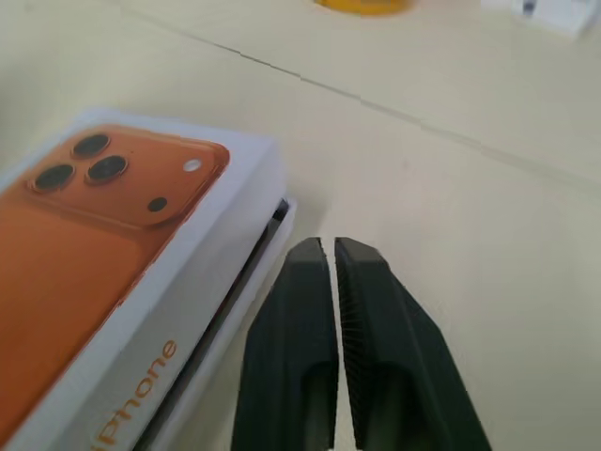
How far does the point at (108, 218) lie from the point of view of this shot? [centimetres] Its depth is about 11.7 centimetres.
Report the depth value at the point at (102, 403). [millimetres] Around 87 millimetres.
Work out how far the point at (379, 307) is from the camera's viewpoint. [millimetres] I'd estimate 66 millimetres.
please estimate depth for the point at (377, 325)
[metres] Its depth is about 0.063 metres.
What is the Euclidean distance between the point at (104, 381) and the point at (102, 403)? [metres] About 0.006 metres, straight-line.
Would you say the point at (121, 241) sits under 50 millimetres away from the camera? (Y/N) N
